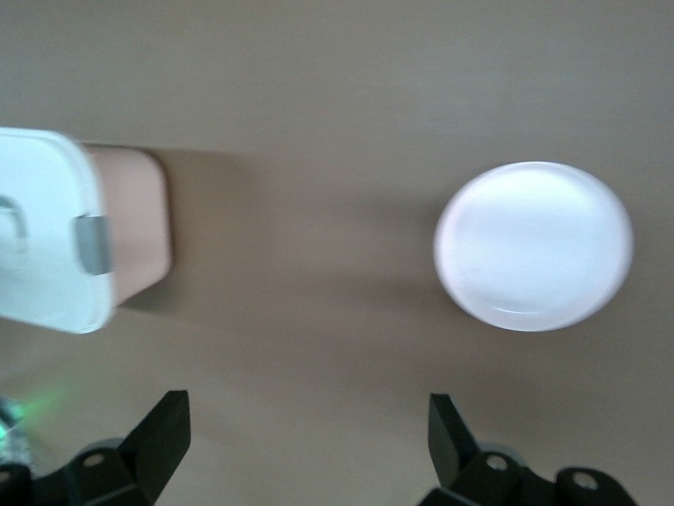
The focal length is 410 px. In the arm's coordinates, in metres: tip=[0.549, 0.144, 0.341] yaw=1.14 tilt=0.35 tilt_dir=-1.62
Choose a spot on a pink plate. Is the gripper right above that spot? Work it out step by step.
Pink plate: pixel (535, 245)
Spot straight below the gripper: (421, 237)
Gap right in the picture ~ 0.122 m
Gap up in the picture ~ 0.000 m
Picture right, in the arm's axes = (cos(yaw), sin(yaw)) = (cos(1.14), sin(1.14)) = (0.418, 0.909)
Picture up, in the arm's axes = (-sin(yaw), cos(yaw)) = (-0.909, 0.418)
Move = gap right * picture right + gap up * picture up = 0.122 * (0.418, 0.909) + 0.000 * (-0.909, 0.418) = (0.051, 0.111) m
New position = tip + move = (0.549, 0.144) + (0.051, 0.111) = (0.600, 0.255) m
Distance to move = sqrt(0.051**2 + 0.111**2) = 0.122 m
Lined up (within 0.02 m)? 0.122 >= 0.02, so no
